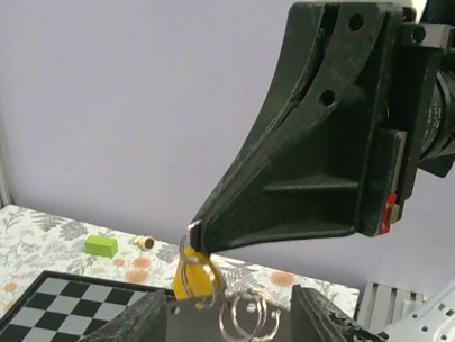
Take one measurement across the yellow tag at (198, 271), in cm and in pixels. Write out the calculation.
Actual size ≈ 2.0 cm
Edges: (198, 252), (198, 297)
Size in pixels = 297 - 252 = 45 px
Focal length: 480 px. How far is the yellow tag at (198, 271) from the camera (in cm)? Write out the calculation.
Depth = focal length · actual size / size in pixels = 480 · 2.0 / 45 = 21.3 cm
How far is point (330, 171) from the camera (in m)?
0.223
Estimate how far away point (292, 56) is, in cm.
21.8
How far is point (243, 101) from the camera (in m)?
0.723
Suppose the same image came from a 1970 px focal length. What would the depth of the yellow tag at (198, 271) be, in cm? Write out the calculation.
Depth = focal length · actual size / size in pixels = 1970 · 2.0 / 45 = 87.6 cm
